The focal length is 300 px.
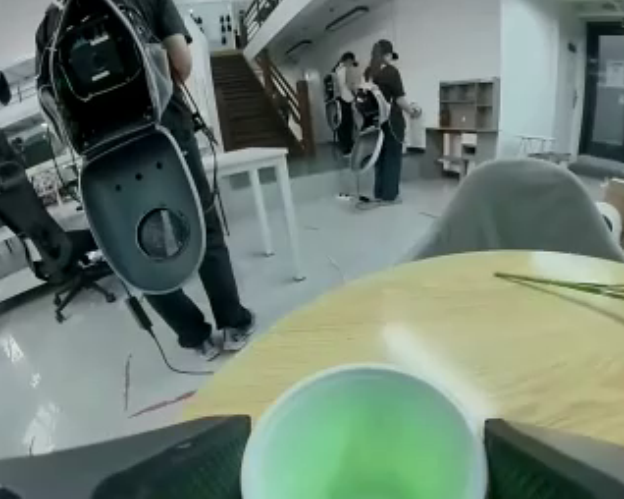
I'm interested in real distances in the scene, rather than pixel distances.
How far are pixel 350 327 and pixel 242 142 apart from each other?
218.63 inches

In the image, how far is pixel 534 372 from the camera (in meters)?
0.159

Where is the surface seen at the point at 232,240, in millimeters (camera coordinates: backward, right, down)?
(-2642, -706, -82)

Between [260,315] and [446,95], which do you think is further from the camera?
[446,95]

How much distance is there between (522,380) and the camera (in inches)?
6.15

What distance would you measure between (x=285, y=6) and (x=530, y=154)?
4610mm

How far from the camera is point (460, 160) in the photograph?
3335 millimetres

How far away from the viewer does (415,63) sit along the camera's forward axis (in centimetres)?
374.2

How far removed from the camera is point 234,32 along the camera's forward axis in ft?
26.932

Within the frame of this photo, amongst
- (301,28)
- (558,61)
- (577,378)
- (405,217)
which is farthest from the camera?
(301,28)

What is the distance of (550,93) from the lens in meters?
3.103

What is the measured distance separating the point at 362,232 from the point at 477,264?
6.875ft

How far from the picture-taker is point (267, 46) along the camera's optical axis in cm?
578.4

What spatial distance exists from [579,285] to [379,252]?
1.815 m

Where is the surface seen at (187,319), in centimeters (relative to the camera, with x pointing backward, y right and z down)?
(-127.5, -55.9, 30.0)

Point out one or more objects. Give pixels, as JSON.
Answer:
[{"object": "cup", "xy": [364, 470]}]

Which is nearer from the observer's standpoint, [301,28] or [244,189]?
[244,189]

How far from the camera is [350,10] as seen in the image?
391.5cm
